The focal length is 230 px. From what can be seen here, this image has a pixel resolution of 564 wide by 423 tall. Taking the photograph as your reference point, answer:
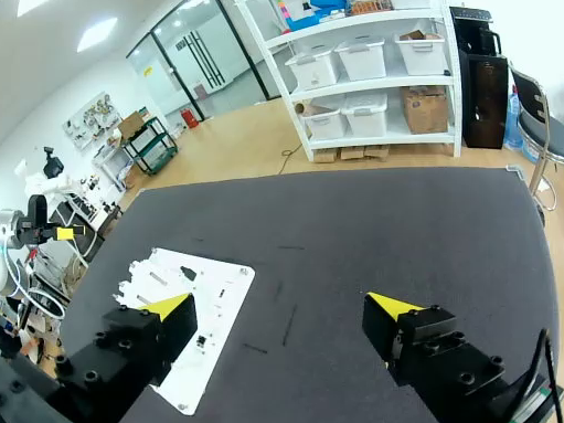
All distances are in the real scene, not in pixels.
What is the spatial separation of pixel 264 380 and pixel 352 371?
11.0cm

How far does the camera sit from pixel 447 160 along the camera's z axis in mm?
1157

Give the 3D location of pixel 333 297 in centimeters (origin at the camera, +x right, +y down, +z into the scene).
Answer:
(6.6, 11.1, 28.2)

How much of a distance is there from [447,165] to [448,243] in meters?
1.216

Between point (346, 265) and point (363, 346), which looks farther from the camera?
point (346, 265)

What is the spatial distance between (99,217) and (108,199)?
0.773m

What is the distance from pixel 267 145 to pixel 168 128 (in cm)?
251.3

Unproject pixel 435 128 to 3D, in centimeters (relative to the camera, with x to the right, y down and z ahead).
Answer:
(93.8, -51.8, 114.8)

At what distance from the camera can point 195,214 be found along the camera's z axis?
541 mm

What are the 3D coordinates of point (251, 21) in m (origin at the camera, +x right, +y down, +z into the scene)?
(-0.195, -1.135, 1.044)

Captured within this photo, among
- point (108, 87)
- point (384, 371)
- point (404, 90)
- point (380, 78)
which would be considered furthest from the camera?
point (108, 87)

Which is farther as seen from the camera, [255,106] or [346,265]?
[255,106]

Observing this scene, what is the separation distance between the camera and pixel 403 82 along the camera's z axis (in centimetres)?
101.0

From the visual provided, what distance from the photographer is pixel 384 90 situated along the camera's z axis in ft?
4.295

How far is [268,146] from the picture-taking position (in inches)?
82.30

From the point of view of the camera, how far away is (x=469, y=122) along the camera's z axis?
39.64 inches

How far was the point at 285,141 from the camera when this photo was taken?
2.034 metres

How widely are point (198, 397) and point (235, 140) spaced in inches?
98.25

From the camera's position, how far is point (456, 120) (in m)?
1.002

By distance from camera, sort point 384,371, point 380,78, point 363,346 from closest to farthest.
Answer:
point 384,371 → point 363,346 → point 380,78

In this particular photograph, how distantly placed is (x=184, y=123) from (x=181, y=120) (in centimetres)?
10.5

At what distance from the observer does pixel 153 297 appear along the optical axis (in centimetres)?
38.8

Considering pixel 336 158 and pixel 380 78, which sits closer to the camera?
pixel 380 78
